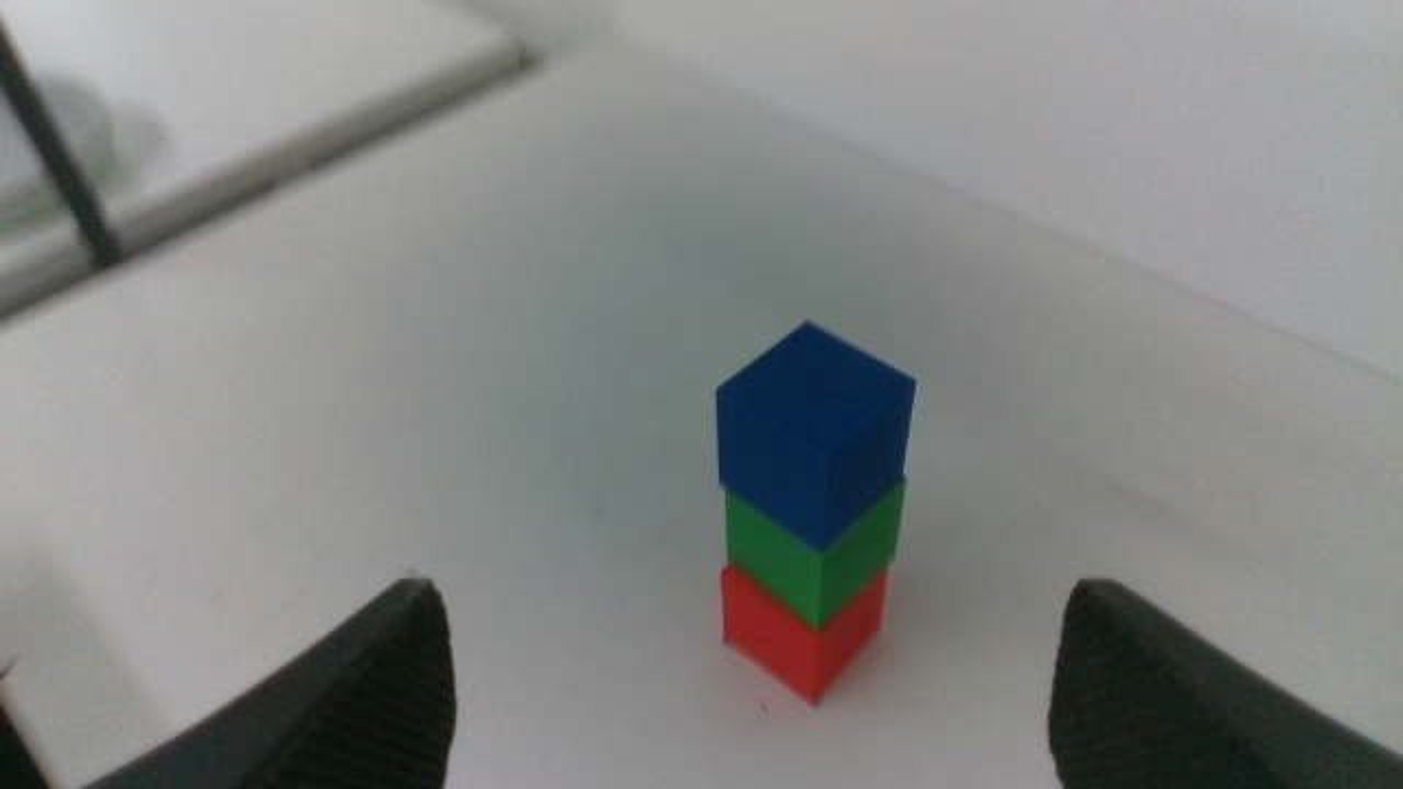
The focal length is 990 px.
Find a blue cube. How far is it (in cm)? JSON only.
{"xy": [816, 404], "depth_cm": 33.9}
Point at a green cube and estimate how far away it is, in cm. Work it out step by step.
Location: (812, 579)
Edge pixels: (731, 562), (893, 552)
Size in pixels = √((893 - 731)² + (562 - 552)²) = 162 px
True size ≈ 6.5 cm
Depth = focal length · true size / size in pixels = 990 · 6.5 / 162 = 39.7 cm
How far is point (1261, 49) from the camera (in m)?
0.509
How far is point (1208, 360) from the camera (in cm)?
56.3
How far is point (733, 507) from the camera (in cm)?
37.8
